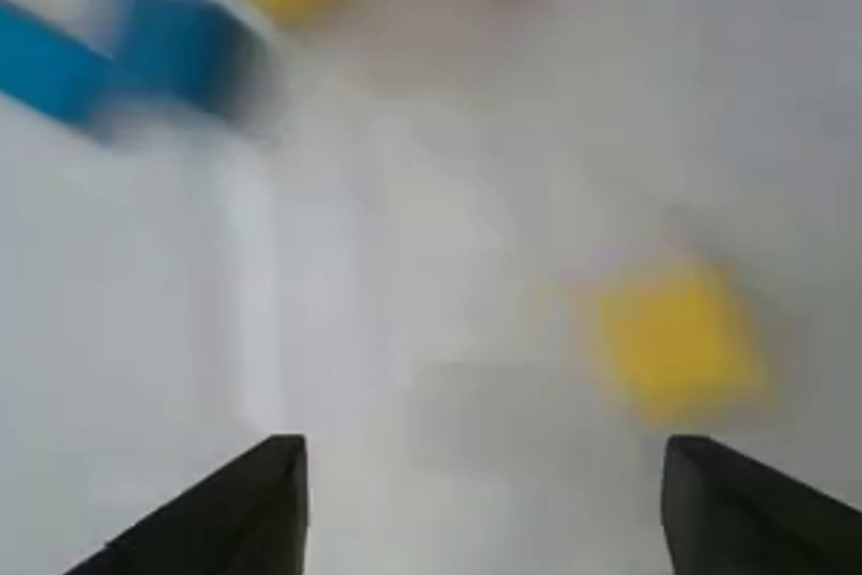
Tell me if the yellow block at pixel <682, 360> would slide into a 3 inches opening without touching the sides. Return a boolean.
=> True
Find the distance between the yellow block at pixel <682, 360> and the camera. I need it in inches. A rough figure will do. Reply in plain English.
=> The depth is 8 inches.
